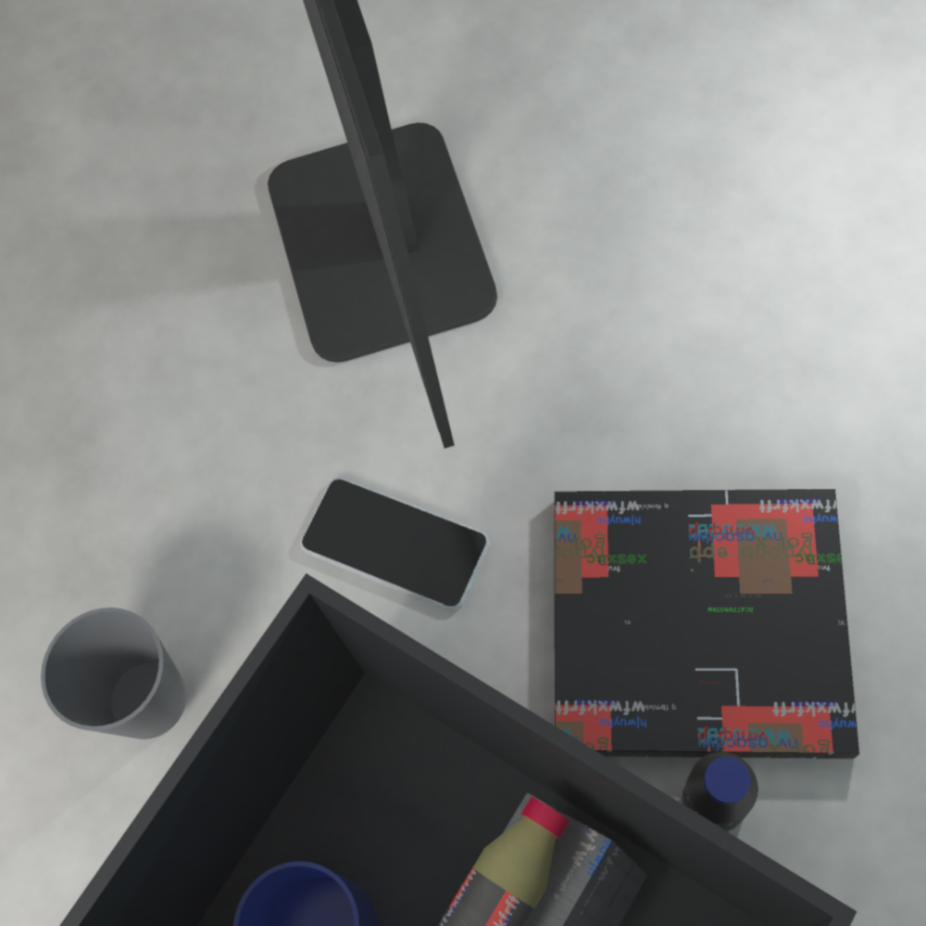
Prompt: What's the camera's distance to the spot at pixel 706,630 in cm? Roughly is fine. Format: JSON
Response: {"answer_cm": 98}

Prompt: What's the camera's distance to the monitor at 344,231 in cm? Roughly is fine. Format: JSON
Response: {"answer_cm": 116}

Prompt: What's the camera's distance to the phone at 395,544 in cm? Roughly is fine. Format: JSON
Response: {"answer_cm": 105}

Prompt: What's the camera's distance to the bottle at 721,789 in cm? Roughly is fine. Format: JSON
Response: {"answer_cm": 86}

Prompt: What's the camera's distance to the box at 703,624 in cm? Roughly is fine. Format: JSON
Response: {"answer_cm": 98}

